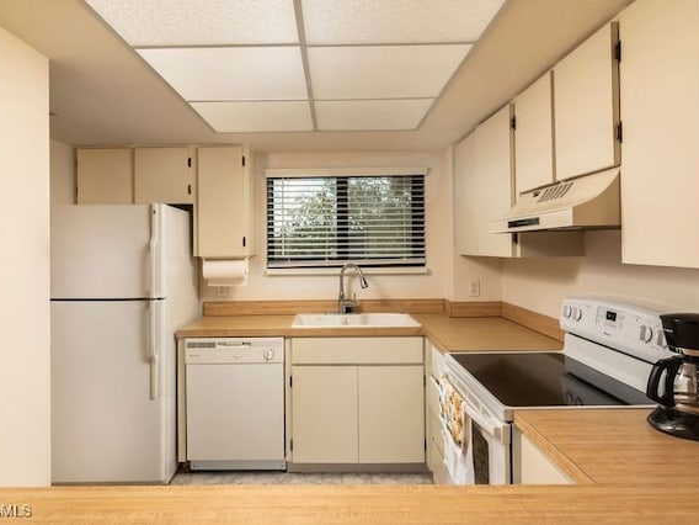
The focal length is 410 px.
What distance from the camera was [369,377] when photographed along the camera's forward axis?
2570 mm

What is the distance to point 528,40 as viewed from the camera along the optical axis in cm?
153

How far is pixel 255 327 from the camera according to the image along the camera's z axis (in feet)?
8.61

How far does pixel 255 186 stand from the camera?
124 inches

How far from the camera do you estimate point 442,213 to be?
3.21 metres

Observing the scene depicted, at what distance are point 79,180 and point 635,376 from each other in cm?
341

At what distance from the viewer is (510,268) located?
293 cm

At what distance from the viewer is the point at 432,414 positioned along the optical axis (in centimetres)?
243

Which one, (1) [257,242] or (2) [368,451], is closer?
(2) [368,451]

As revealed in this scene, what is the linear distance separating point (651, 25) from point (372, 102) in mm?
1197

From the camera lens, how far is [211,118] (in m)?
2.31

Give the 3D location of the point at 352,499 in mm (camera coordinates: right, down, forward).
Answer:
(5, 418, 716)

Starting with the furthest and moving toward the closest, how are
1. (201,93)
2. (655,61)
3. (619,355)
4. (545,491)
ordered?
(201,93), (619,355), (655,61), (545,491)

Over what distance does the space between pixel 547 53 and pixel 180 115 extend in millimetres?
1842

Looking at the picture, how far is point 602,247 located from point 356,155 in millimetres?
1874

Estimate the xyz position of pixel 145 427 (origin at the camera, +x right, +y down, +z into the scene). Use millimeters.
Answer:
(-1201, 967, 2361)

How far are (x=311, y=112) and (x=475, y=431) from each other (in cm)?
175

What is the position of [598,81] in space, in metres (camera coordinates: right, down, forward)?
(0.85, -0.61, 1.40)

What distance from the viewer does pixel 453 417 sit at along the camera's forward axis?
169 centimetres

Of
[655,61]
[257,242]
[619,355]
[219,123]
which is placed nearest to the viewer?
[655,61]

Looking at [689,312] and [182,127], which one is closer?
[689,312]

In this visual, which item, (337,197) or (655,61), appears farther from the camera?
(337,197)

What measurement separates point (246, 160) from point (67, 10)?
164cm
